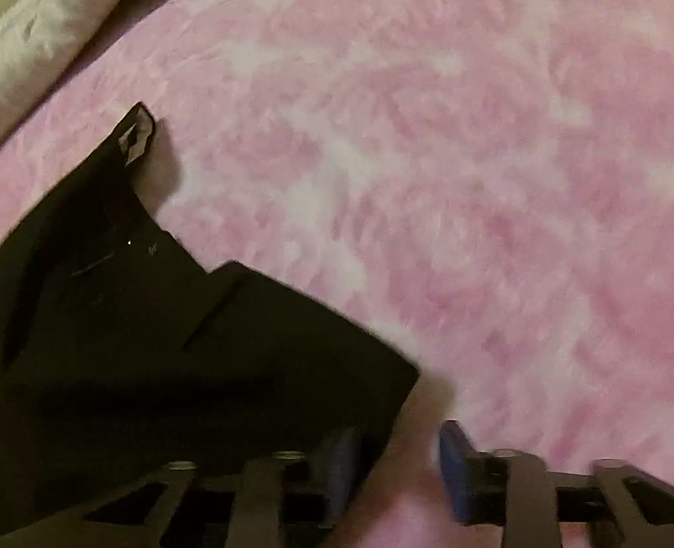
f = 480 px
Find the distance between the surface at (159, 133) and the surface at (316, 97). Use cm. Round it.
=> The distance is about 14 cm.
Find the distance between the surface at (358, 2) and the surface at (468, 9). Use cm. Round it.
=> The distance is about 10 cm.
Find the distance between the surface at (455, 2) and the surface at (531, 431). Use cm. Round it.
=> The distance is about 29 cm.
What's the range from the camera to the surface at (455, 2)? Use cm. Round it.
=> Roughly 30 cm from the viewpoint.
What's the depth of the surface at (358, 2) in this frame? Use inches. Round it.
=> 14 in.
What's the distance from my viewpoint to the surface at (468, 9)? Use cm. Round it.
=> About 29 cm from the camera.
